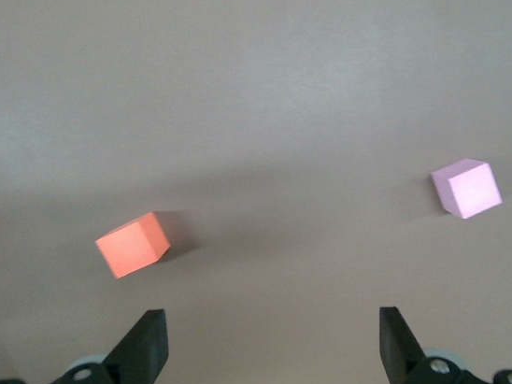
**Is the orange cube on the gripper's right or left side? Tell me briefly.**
Easy: left.

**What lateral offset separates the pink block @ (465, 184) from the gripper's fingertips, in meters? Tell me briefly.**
0.241 metres to the right or so.

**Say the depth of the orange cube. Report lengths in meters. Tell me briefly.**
0.475 metres, roughly.

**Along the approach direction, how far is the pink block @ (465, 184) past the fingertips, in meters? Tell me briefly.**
Approx. 0.328 metres.

